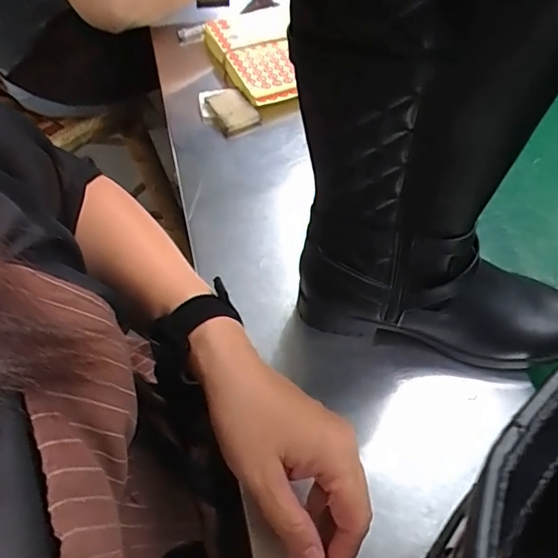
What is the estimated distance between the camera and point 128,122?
1062 mm

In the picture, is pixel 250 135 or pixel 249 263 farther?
pixel 250 135

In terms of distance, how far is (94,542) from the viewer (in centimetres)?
22.8

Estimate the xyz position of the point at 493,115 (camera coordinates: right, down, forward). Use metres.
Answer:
(0.107, -0.082, 0.264)

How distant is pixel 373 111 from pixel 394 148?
30 mm

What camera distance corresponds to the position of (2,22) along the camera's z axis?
2.486 feet

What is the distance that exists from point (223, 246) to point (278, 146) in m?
0.143

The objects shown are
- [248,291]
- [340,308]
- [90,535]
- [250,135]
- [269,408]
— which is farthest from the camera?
[250,135]

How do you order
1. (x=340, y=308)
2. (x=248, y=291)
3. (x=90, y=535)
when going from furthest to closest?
(x=248, y=291) → (x=340, y=308) → (x=90, y=535)

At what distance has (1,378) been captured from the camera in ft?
0.669

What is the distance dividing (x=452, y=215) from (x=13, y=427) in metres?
0.265

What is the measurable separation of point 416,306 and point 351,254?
0.064m

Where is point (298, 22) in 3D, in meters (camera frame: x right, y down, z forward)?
(0.009, -0.118, 0.243)

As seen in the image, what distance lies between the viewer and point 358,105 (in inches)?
10.80

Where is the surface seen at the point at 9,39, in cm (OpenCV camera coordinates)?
(-40.2, -35.8, 79.1)

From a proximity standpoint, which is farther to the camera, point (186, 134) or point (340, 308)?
point (186, 134)

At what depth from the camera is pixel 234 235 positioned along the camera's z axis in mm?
529

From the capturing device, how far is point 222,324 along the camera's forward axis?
0.328m

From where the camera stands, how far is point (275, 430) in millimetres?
284

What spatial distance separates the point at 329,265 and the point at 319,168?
88 millimetres

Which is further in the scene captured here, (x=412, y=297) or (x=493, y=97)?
(x=412, y=297)

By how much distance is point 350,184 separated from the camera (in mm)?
333

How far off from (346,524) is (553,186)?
445 mm
